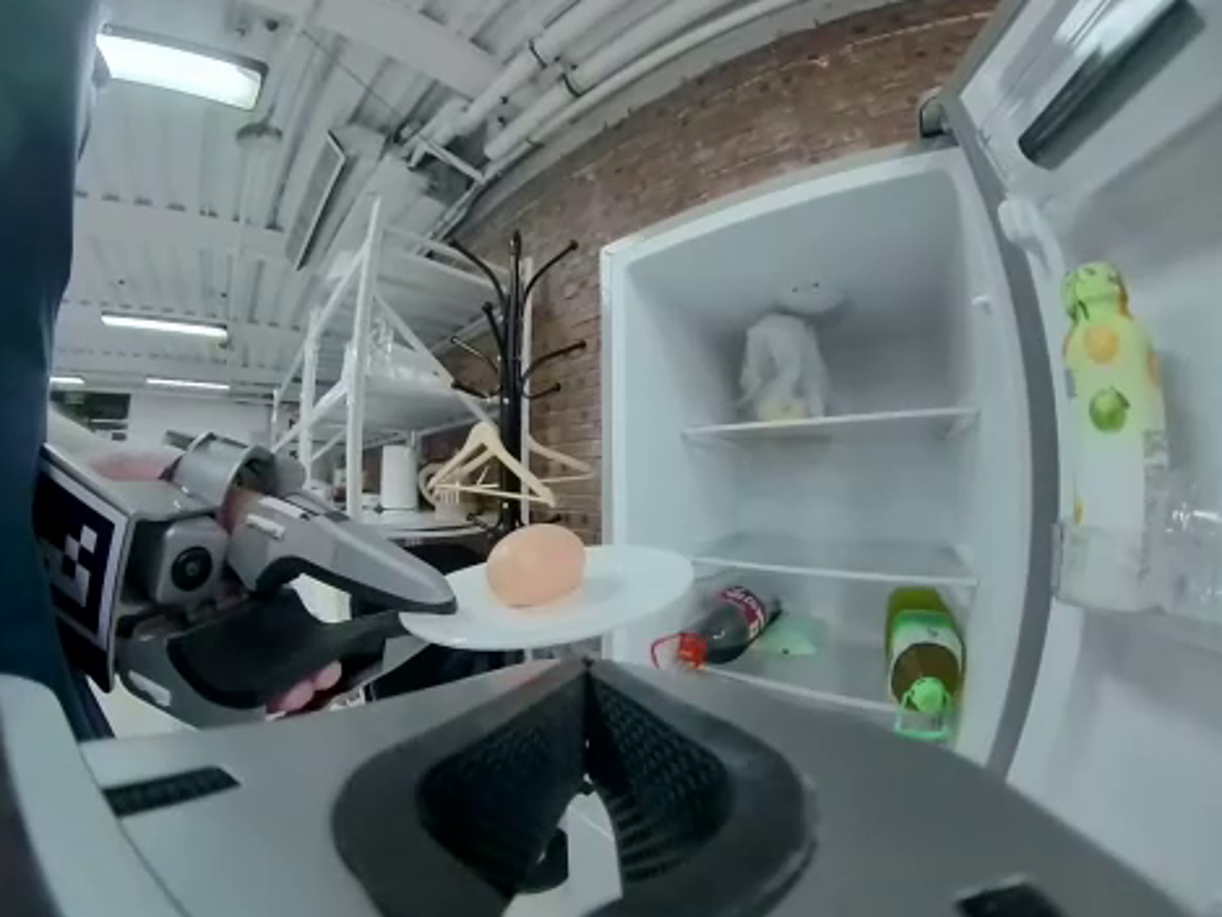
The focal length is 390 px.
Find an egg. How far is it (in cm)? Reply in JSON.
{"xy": [535, 566], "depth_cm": 18.8}
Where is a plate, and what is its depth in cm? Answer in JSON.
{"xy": [608, 587], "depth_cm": 19.4}
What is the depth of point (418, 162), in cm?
141.8
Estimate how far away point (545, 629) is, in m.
0.157
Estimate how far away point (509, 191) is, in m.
1.650
